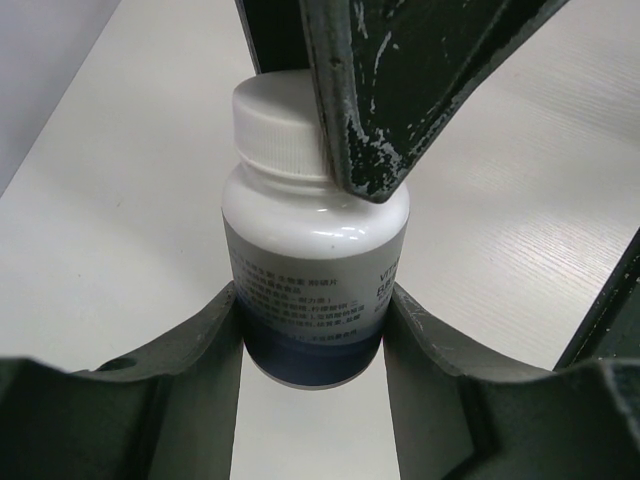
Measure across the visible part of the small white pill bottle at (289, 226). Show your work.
Actual size ≈ 4.7 cm
Opposite edges: (224, 220), (402, 238)
Size in pixels = √((402 − 224)² + (238 − 220)²) = 179 px
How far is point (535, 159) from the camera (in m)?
0.402
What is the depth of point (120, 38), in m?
0.534
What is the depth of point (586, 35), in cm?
40.5
